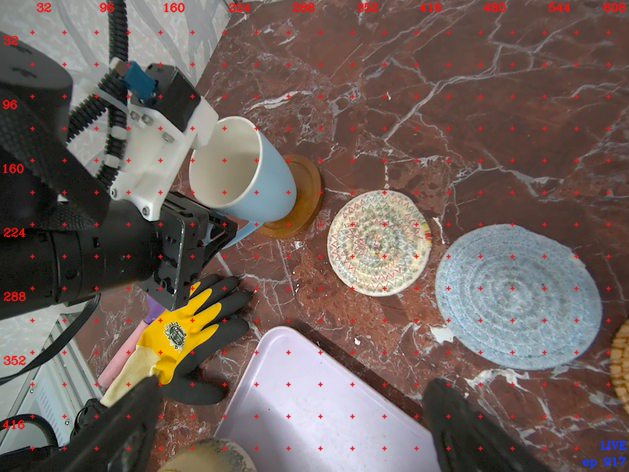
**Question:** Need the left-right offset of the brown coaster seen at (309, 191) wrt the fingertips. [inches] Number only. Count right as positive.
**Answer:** 1.2

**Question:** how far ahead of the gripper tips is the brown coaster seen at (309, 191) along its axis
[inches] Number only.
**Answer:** 10.2

